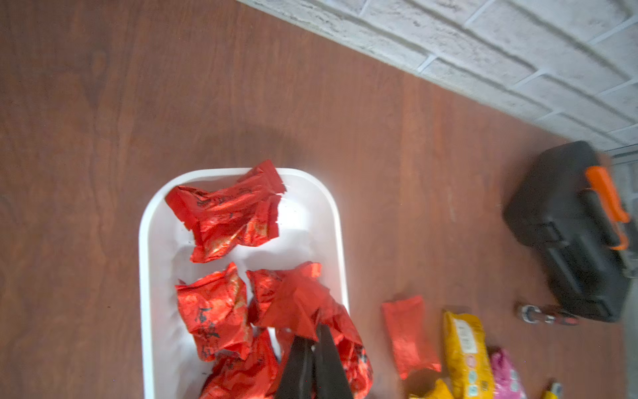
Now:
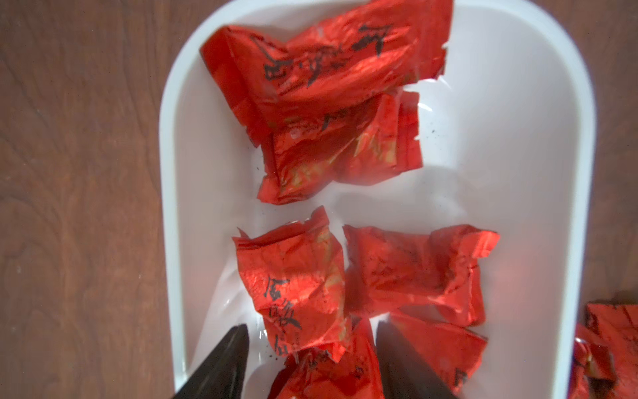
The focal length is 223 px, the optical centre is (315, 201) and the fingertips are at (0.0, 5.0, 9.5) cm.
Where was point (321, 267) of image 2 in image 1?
[232, 297]
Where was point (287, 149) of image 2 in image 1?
[209, 229]
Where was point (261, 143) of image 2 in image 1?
[192, 228]
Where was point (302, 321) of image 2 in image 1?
[220, 332]
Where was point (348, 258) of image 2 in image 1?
[249, 289]
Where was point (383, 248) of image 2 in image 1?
[268, 280]
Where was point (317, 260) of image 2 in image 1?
[230, 293]
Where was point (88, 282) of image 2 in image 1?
out of view
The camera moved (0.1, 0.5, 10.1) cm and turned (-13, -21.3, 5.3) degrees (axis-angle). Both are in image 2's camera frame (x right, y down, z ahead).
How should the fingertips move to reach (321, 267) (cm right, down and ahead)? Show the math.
In image 1: (232, 297)
Lens distortion: small, but non-square pixels can throw off triangulation
Depth ≈ 11.6 cm
Right of the camera ≈ 0.3 cm
Down from the camera ≈ 3.2 cm
From the fingertips = (right, down, depth) - fingertips = (0.3, 3.2, 11.6) - (0.0, 5.0, 9.5) = (0.3, -1.8, 2.1) cm
Between the fingers? no
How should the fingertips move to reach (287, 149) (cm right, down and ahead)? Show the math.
In image 1: (209, 229)
Lens distortion: small, but non-square pixels can throw off triangulation
Depth ≈ 13.1 cm
Right of the camera ≈ -1.6 cm
Down from the camera ≈ -2.9 cm
From the fingertips = (right, down, depth) - fingertips = (-1.6, -2.9, 13.1) - (0.0, 5.0, 9.5) = (-1.6, -7.9, 3.6) cm
Between the fingers? no
